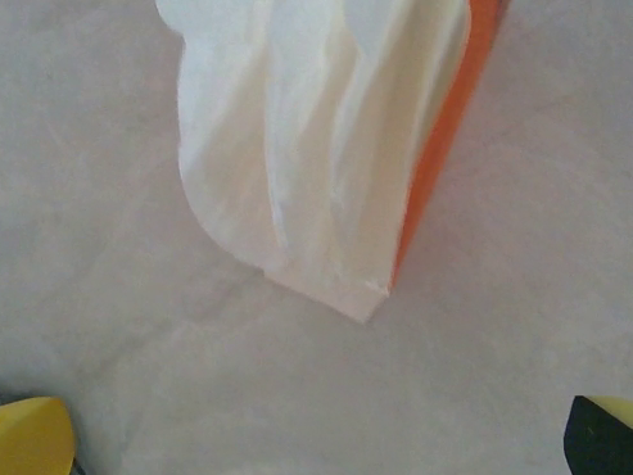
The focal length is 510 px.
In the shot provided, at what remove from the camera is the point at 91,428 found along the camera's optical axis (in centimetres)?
22.6

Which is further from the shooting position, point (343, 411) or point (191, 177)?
point (343, 411)

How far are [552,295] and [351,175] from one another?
111 millimetres

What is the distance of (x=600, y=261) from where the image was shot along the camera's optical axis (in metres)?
0.179

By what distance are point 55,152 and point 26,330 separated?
0.085 meters

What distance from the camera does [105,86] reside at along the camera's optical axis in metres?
0.222

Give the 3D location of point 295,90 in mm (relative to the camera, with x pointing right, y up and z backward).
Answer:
(-4, 29, -100)

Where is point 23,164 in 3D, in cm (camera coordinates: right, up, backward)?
(-13.7, 3.4, -23.3)

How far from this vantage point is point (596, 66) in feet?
0.583

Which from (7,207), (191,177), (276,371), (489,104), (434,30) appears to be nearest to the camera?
(434,30)

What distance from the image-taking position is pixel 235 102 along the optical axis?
10.3cm

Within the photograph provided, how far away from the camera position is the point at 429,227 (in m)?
0.191

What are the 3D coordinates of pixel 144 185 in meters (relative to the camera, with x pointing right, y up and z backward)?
(-0.075, 0.023, -0.219)

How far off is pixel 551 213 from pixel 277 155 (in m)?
0.119

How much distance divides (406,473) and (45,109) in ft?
0.728

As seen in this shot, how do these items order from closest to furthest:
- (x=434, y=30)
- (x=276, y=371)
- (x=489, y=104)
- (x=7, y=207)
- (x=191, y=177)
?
1. (x=434, y=30)
2. (x=191, y=177)
3. (x=489, y=104)
4. (x=276, y=371)
5. (x=7, y=207)

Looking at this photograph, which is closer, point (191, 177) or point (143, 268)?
point (191, 177)

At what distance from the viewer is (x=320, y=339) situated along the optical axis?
0.662ft

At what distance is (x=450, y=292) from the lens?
190mm

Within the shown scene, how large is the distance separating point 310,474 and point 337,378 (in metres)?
0.041

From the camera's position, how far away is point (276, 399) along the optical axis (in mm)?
206

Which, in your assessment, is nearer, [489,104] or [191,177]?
[191,177]

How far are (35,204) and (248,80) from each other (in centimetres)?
17.6
